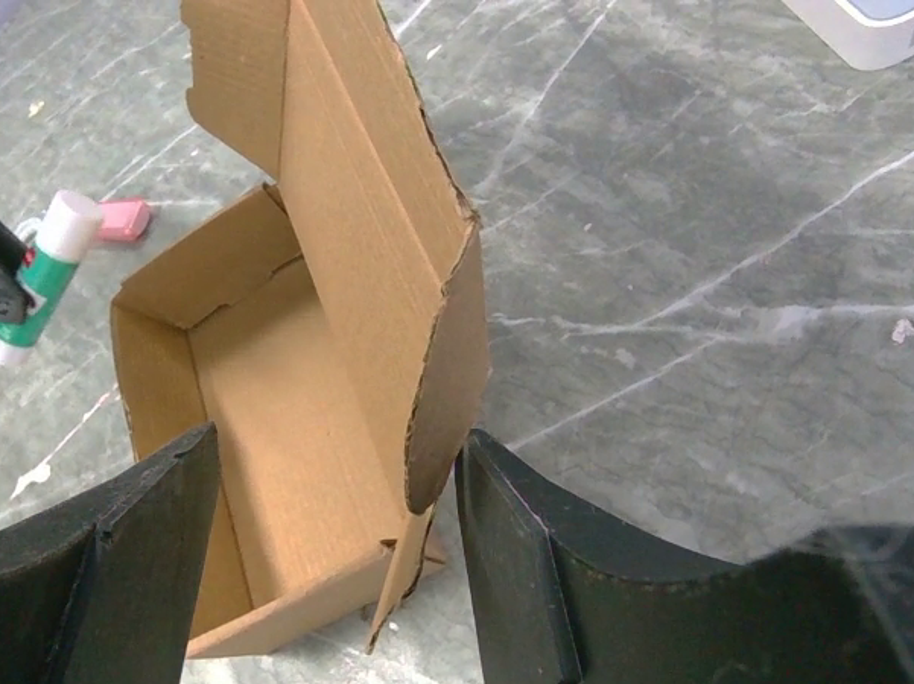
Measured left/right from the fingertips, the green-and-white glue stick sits 10.9 cm left.
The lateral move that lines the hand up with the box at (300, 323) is 2.7 cm left.
